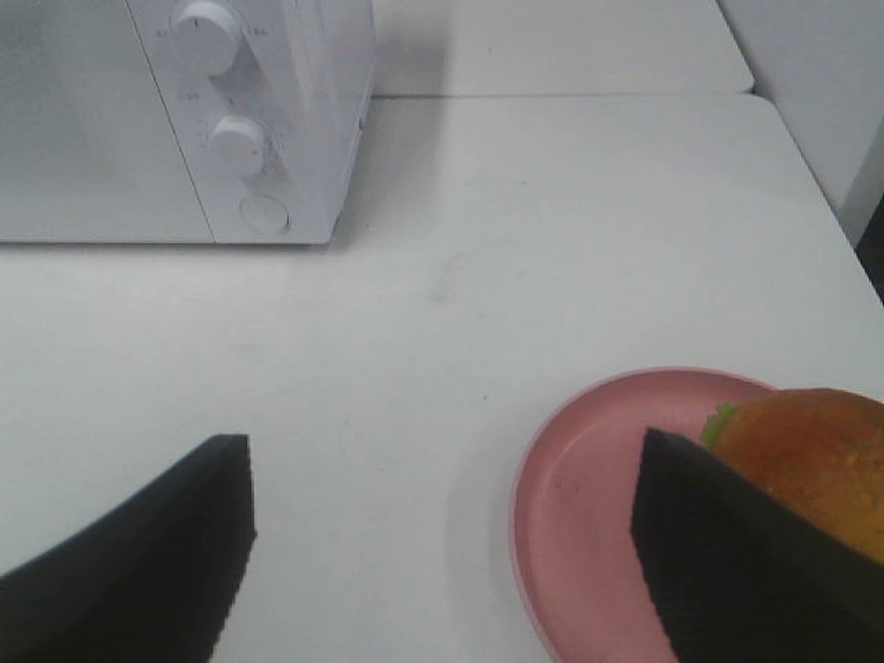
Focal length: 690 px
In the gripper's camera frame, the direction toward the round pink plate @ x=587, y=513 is down.
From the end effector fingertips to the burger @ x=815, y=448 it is 25.5 cm.
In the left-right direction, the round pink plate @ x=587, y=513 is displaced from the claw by 8.7 cm to the right.
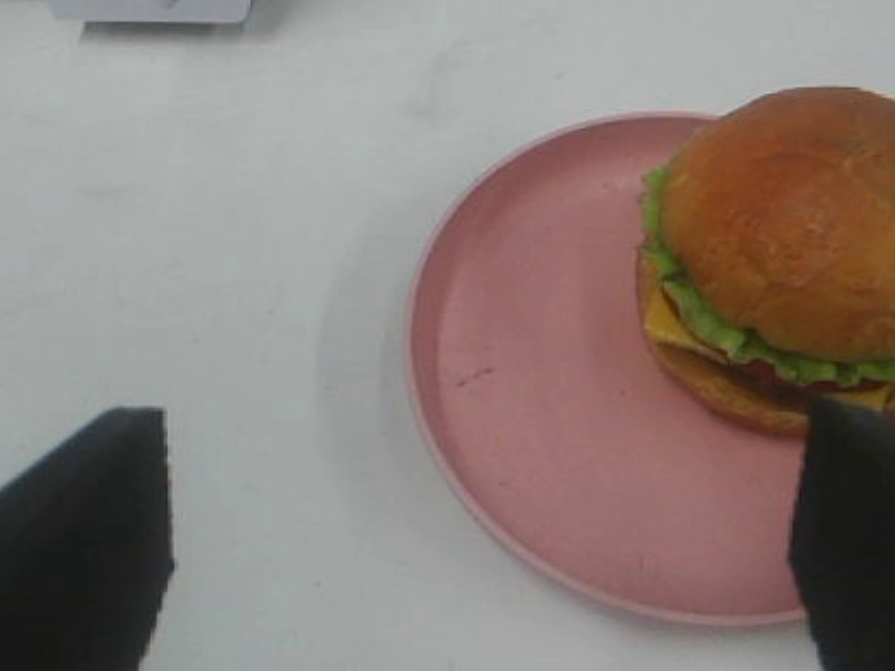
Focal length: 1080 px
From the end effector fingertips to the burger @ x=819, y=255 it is 22.7 cm.
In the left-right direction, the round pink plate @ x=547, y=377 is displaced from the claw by 3.0 cm to the right.
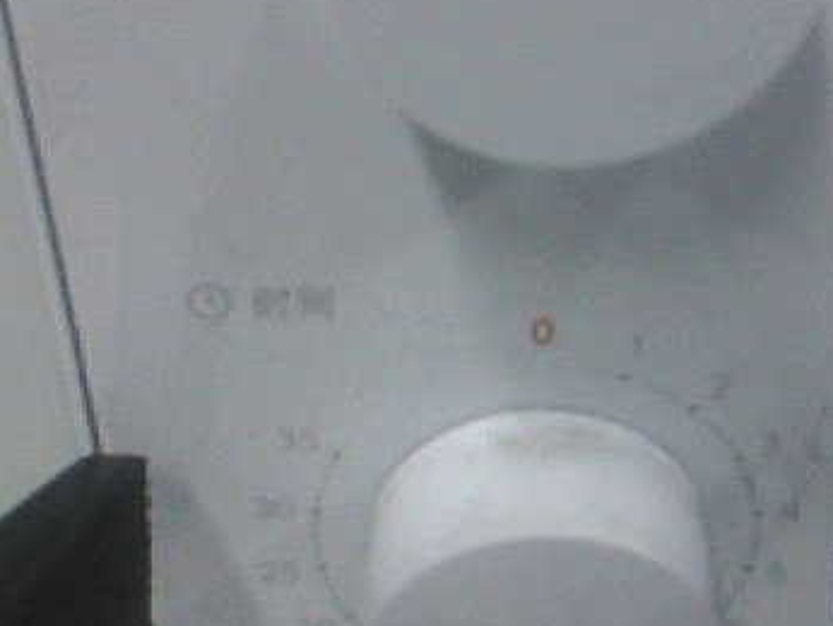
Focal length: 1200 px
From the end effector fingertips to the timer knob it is 0.9 cm.
